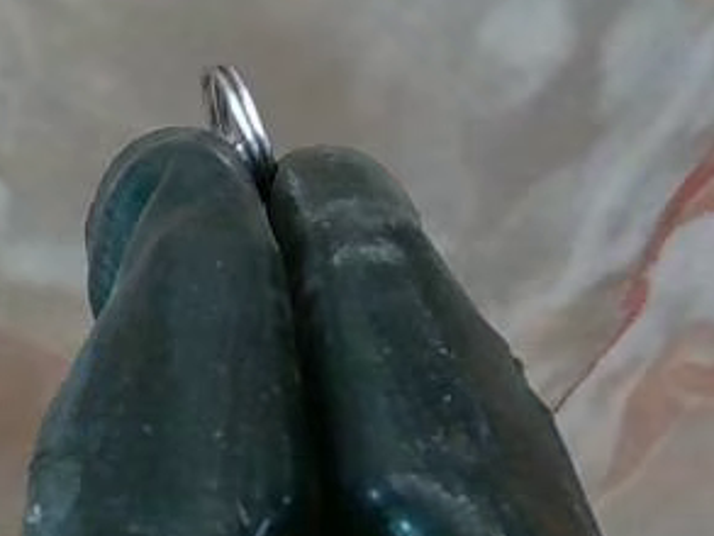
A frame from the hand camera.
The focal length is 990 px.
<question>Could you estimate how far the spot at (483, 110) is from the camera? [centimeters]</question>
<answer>The depth is 23.9 centimeters.</answer>
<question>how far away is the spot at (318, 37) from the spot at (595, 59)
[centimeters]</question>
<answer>7.3 centimeters</answer>
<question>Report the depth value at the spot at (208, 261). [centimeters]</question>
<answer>Somewhere near 6.8 centimeters.</answer>
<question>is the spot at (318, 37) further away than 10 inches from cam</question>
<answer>no</answer>
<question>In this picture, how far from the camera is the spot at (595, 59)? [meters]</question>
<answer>About 0.243 meters from the camera.</answer>
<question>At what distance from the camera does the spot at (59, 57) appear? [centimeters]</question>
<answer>I'd say 18.9 centimeters.</answer>
